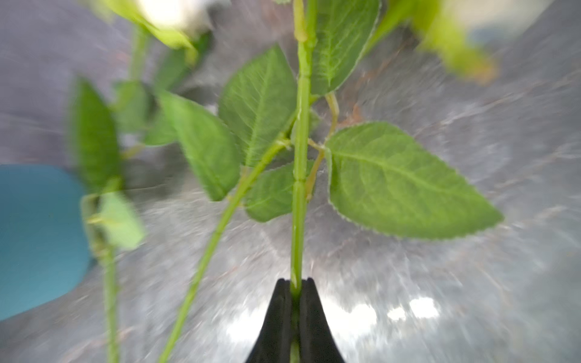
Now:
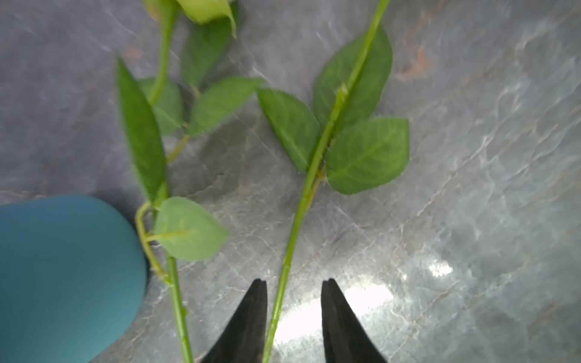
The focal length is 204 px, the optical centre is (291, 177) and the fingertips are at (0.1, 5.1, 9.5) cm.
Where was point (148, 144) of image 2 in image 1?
[102, 144]
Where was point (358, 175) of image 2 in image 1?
[275, 206]
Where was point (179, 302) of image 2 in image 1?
[111, 281]
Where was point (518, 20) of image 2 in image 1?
[448, 98]
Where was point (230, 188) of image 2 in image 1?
[176, 190]
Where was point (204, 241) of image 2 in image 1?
[130, 234]
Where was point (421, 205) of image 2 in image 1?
[332, 247]
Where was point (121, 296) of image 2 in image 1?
[68, 262]
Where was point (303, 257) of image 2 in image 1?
[224, 267]
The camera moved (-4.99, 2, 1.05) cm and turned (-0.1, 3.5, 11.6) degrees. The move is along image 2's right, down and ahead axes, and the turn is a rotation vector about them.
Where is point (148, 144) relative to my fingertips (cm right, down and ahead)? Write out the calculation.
Same point in image 1: (102, 144)
Lens distortion: small
Without the rotation = (102, 144) rotated by (0.1, -3.5, -11.6) degrees = (74, 184)
Shift in x = 74 - 148 = -74 px
Pixels from centre = 74 - 291 = -217 px
Depth = (focal length × move right - pixels from centre × move ahead) / shift = (204 × (-4.99) - (-217) × 1.05) / (-74) = (-1017.96 - (-227.85)) / (-74) = -790.11 / (-74) = 10.7 cm
Right of the camera = (x - centre x) × depth / focal length = (148 - 291) × 10.7 / 204 = -7.5 cm
Down from the camera = (y - centre y) × depth / focal length = (144 - 177) × 10.7 / 204 = -1.7 cm
Offset = (right, down, depth) - fingertips = (-7.5, -1.7, 10.7) - (0.1, 5.1, 9.5) = (-7.6, -6.8, 1.2) cm
Would the fingertips close on that exact spot? no
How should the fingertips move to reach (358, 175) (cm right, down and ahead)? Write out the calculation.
Same point in image 1: (275, 206)
Lens distortion: small
Without the rotation = (275, 206) rotated by (0.1, -3.5, -11.6) degrees = (269, 210)
Shift in x = 269 - 358 = -89 px
Pixels from centre = 269 - 291 = -22 px
Depth = (focal length × move right - pixels from centre × move ahead) / shift = (204 × (-4.99) - (-22) × 1.05) / (-89) = (-1017.96 - (-23.1)) / (-89) = -994.86 / (-89) = 11.2 cm
Right of the camera = (x - centre x) × depth / focal length = (358 - 291) × 11.2 / 204 = 3.7 cm
Down from the camera = (y - centre y) × depth / focal length = (175 - 177) × 11.2 / 204 = -0.1 cm
Offset = (right, down, depth) - fingertips = (3.7, -0.1, 11.2) - (0.1, 5.1, 9.5) = (3.6, -5.2, 1.7) cm
Would the fingertips close on that exact spot? no
